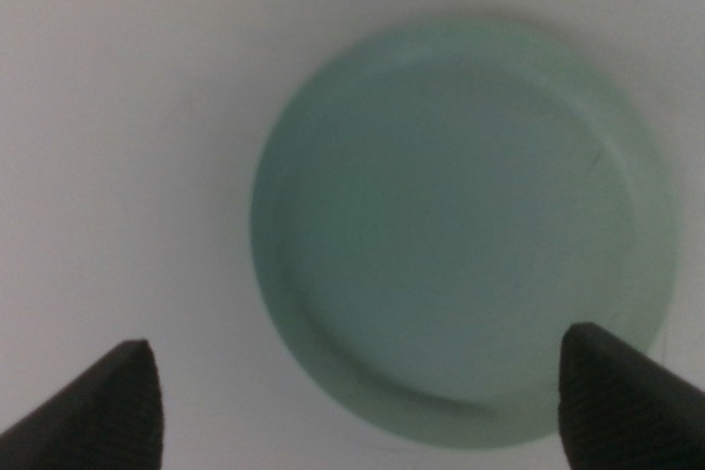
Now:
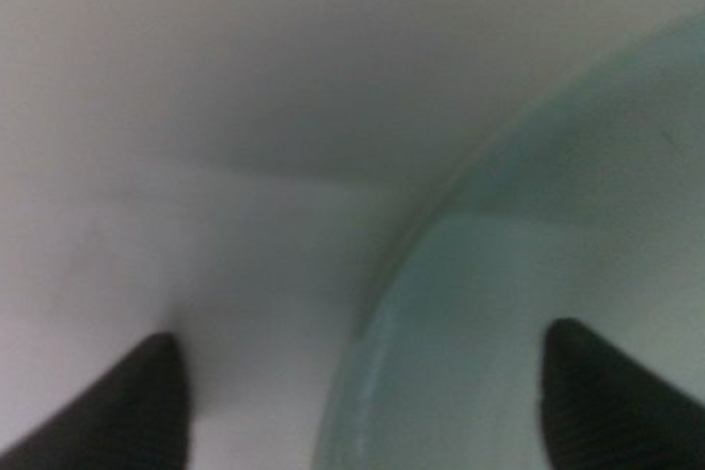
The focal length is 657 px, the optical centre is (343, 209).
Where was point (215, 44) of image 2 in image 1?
[218, 37]
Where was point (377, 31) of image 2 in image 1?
[283, 38]
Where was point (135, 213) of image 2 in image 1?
[178, 97]
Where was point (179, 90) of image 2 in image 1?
[202, 53]
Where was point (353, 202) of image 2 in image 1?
[269, 104]
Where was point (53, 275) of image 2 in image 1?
[142, 117]
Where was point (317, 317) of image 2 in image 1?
[249, 151]
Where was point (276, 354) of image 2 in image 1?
[229, 164]
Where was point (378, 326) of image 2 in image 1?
[276, 158]
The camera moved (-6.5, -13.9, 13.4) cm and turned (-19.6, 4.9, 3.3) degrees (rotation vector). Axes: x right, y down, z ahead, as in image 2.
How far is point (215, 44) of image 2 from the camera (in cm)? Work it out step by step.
Match in image 1: (218, 37)
Lens distortion: small
Without the rotation = (218, 37) rotated by (19.6, -4.9, -3.3) degrees = (112, -235)
Disparity in y = -235 − 44 = -279 px
Pixels from centre = -235 − 209 = -444 px
Depth = (focal length × move down − pixels from centre × move ahead) ÷ disparity = (657 × (-13.9) − (-444) × 13.4) ÷ (-279) = (-9132.3 − (-5949.6)) ÷ (-279) = -3182.7 ÷ (-279) = 11.4 cm
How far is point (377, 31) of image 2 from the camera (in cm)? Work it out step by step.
Match in image 1: (283, 38)
Lens distortion: small
Without the rotation = (283, 38) rotated by (19.6, -4.9, -3.3) degrees = (191, -235)
Disparity in y = -235 − 31 = -266 px
Pixels from centre = -235 − 209 = -444 px
Depth = (focal length × move down − pixels from centre × move ahead) ÷ disparity = (657 × (-13.9) − (-444) × 13.4) ÷ (-266) = (-9132.3 − (-5949.6)) ÷ (-266) = -3182.7 ÷ (-266) = 12.0 cm
